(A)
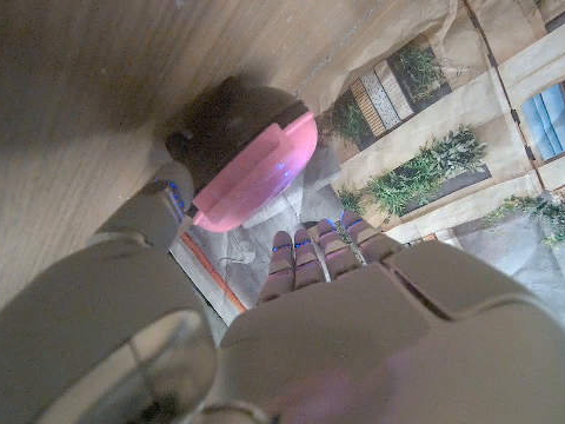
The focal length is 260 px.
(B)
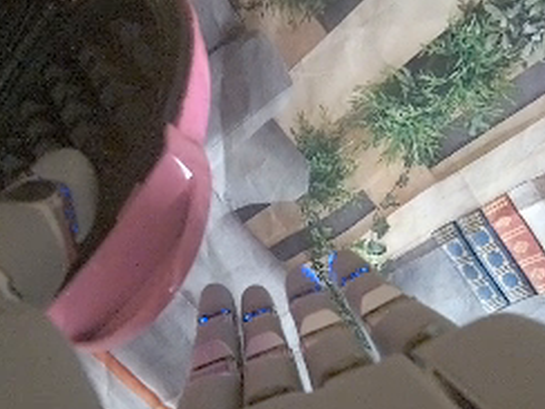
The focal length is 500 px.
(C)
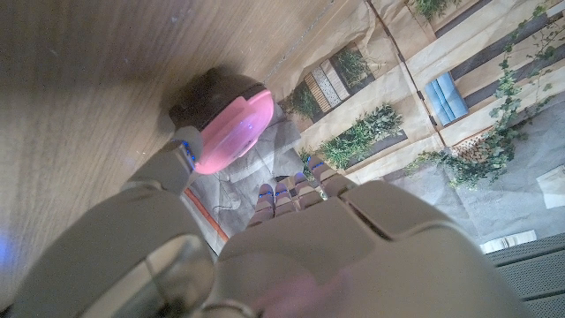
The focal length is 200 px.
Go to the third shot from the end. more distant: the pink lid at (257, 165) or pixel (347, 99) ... Pixel (347, 99).
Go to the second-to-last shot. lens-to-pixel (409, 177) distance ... 61.2 cm.
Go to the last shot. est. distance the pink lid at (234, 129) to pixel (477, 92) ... 65.4 cm.
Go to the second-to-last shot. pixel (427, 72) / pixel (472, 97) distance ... 5.5 cm.
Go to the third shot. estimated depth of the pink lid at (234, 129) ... 16.7 cm.
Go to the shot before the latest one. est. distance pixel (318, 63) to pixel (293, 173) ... 12.8 cm.
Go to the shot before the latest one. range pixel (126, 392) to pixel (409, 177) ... 70.7 cm.
